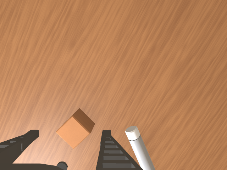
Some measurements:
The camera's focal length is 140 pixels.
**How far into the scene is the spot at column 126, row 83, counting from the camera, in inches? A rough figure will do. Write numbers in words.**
six inches

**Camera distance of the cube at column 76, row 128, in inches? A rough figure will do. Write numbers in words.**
six inches

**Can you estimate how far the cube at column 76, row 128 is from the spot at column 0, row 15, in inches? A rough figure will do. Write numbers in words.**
six inches

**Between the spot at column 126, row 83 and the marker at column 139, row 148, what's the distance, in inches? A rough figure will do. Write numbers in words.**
three inches

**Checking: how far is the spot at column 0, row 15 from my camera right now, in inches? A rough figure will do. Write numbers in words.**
six inches

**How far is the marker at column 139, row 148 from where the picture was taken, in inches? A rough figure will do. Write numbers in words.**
six inches

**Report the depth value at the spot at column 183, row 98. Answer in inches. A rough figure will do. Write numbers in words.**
six inches

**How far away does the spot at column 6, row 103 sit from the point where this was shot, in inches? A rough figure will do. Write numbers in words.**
seven inches

